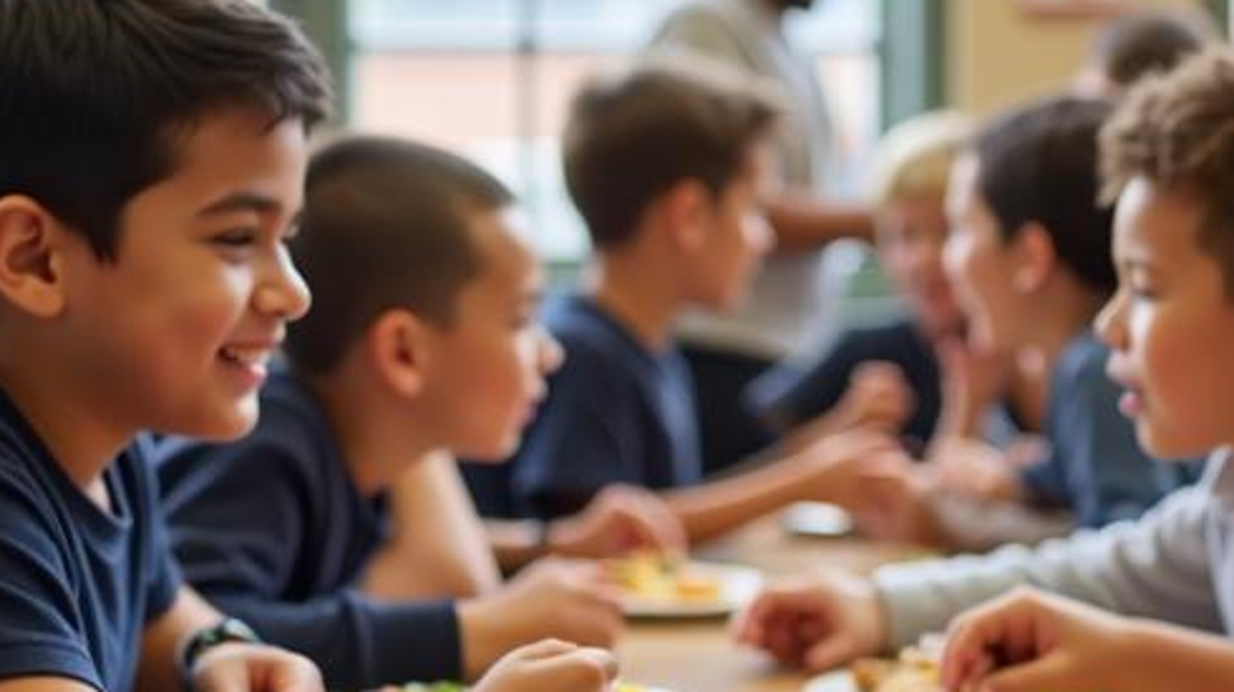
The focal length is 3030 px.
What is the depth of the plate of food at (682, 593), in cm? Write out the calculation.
Opposite edges: (606, 578), (760, 584)
Actual size: about 16.8 cm
Apparent size = sqrt((760 - 606)^2 + (584 - 578)^2) = 154 px
Depth = focal length * actual size / apparent size = 3030 * 16.8 / 154 = 330.5 cm
